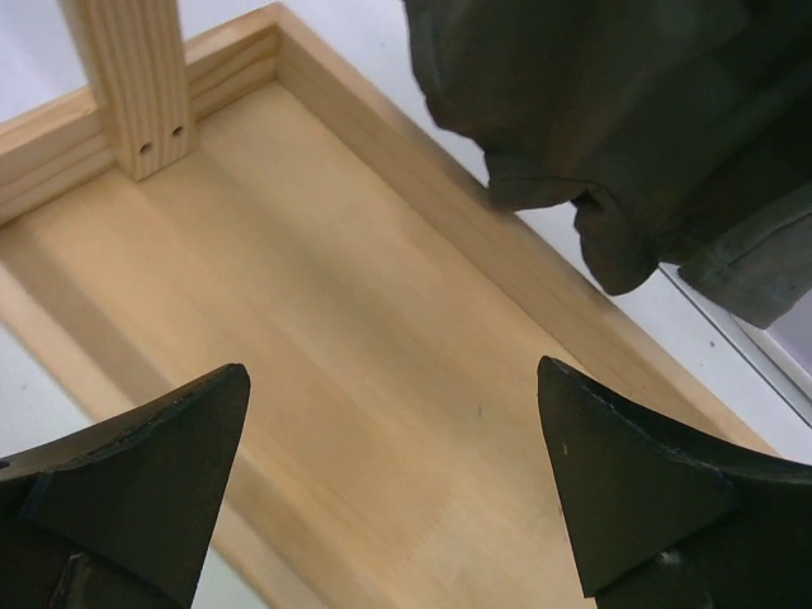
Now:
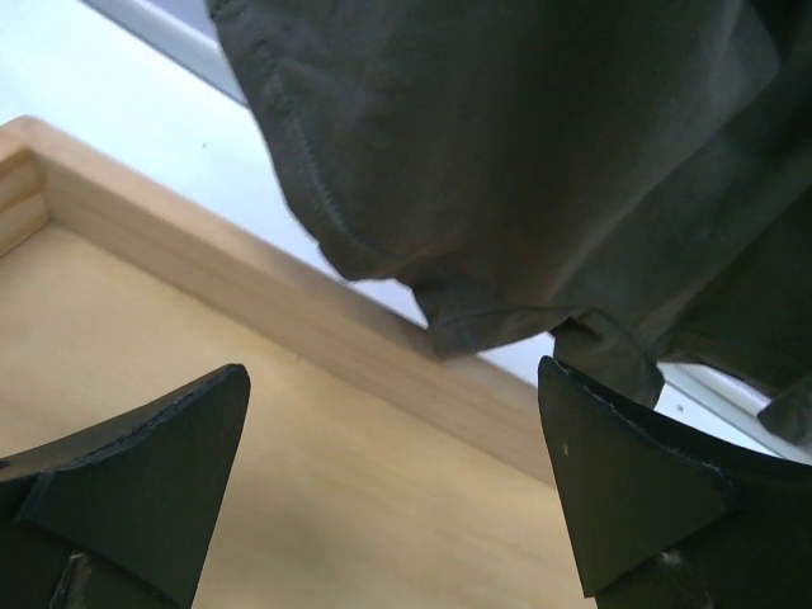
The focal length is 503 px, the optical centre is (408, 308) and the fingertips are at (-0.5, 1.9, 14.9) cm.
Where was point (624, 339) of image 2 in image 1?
[622, 216]
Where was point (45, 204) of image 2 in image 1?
[275, 65]
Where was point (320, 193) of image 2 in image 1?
[431, 63]
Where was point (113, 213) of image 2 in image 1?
[313, 78]
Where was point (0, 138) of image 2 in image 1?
[262, 15]
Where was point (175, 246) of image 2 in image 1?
[345, 106]
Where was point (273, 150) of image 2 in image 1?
[411, 31]
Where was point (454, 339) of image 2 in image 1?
[505, 195]
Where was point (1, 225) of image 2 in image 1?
[250, 73]
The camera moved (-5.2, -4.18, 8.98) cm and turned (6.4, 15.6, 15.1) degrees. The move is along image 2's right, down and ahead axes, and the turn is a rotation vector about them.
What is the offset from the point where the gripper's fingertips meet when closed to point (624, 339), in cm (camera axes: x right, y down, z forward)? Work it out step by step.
Same point in image 1: (622, 216)
Lens distortion: small
Corrected for the turn = (622, 216) rotated by (-6.4, -15.6, -15.1) degrees = (452, 246)
Disparity in x = 452 − 624 = -172 px
Pixels from centre = 452 − 408 = 44 px
Depth = (focal length × move right − pixels from centre × move ahead) ÷ disparity = (503 × (-5.2) − 44 × 8.98) ÷ (-172) = (-2615.6 − 395.12) ÷ (-172) = -3010.72 ÷ (-172) = 17.5 cm
Right of the camera = (x − centre x) × depth ÷ focal length = (624 − 408) × 17.5 ÷ 503 = 7.5 cm
Down from the camera = (y − centre y) × depth ÷ focal length = (339 − 308) × 17.5 ÷ 503 = 1.1 cm
From the fingertips = (right, down, depth) − fingertips = (7.5, 1.1, 17.5) − (-0.5, 1.9, 14.9) = (8.0, -0.8, 2.6) cm
Is that point where the fingertips would close? no
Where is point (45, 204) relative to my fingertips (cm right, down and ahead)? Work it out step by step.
Same point in image 1: (275, 65)
Lens distortion: small
Corrected for the turn = (275, 65) rotated by (-6.4, -15.6, -15.1) degrees = (64, 168)
Disparity in y = 168 − 204 = -36 px
Pixels from centre = 168 − 308 = -140 px
Depth = (focal length × move down − pixels from centre × move ahead) ÷ disparity = (503 × (-4.18) − (-140) × 8.98) ÷ (-36) = (-2102.54 − (-1257.2)) ÷ (-36) = -845.34 ÷ (-36) = 23.5 cm
Right of the camera ≈ -17.2 cm
Down from the camera ≈ -4.8 cm
From the fingertips = (right, down, depth) − fingertips = (-17.2, -4.8, 23.5) − (-0.5, 1.9, 14.9) = (-16.7, -6.7, 8.6) cm
Is that point where the fingertips would close? no
